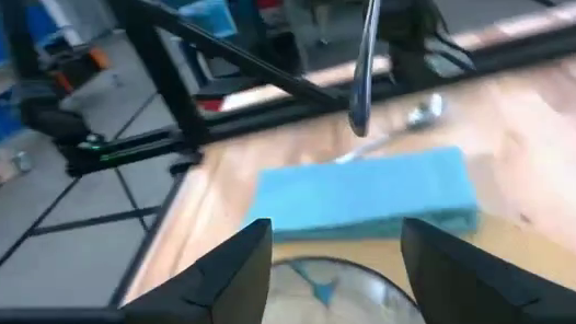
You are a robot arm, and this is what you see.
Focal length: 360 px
measured depth of the silver spoon @ x=422, y=111: 461 millimetres
measured depth of point x=392, y=118: 493 millimetres
measured depth of point x=355, y=245: 331 millimetres
measured depth of point x=341, y=118: 540 millimetres
measured depth of point x=565, y=119: 379 millimetres
measured depth of point x=210, y=72: 2497 millimetres
